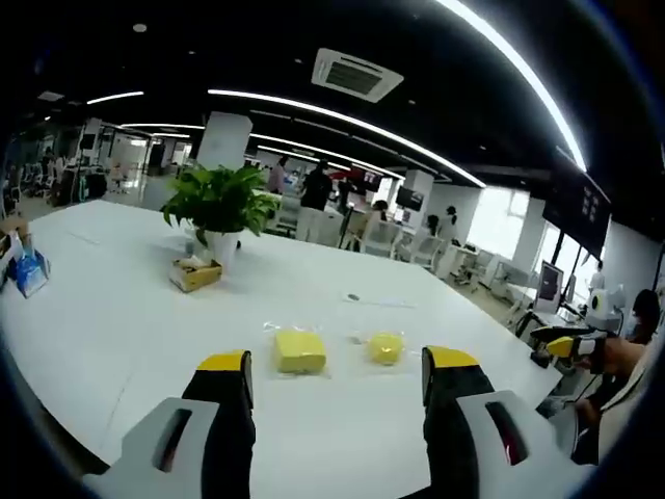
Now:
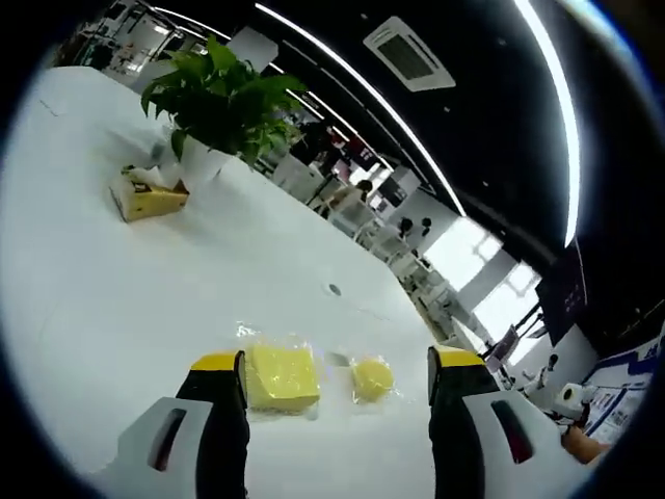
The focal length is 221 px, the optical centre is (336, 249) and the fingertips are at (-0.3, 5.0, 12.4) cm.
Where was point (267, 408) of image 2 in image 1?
[289, 370]
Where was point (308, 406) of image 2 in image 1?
[323, 369]
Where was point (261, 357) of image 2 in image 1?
[279, 335]
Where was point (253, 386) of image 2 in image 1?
[277, 355]
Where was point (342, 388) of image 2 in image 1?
[355, 357]
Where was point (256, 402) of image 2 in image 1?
[280, 365]
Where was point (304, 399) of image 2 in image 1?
[315, 357]
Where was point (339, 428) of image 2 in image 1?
[351, 384]
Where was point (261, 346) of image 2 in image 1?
[280, 329]
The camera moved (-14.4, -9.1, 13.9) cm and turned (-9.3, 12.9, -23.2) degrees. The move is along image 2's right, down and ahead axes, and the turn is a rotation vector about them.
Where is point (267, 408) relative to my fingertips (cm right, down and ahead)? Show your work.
Same point in image 1: (289, 370)
Lens distortion: too large to triangulate
Depth ≈ 19.3 cm
Right of the camera ≈ -7.8 cm
Down from the camera ≈ 18.0 cm
From the fingertips = (right, down, depth) − fingertips = (-7.8, 18.0, 19.3) − (-0.3, 5.0, 12.4) = (-7.5, 13.0, 6.9) cm
Between the fingers? no
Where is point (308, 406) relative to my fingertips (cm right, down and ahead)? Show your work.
Same point in image 1: (323, 369)
Lens distortion: too large to triangulate
Depth ≈ 23.8 cm
Right of the camera ≈ -3.8 cm
Down from the camera ≈ 21.1 cm
From the fingertips = (right, down, depth) − fingertips = (-3.8, 21.1, 23.8) − (-0.3, 5.0, 12.4) = (-3.5, 16.1, 11.4) cm
Between the fingers? no
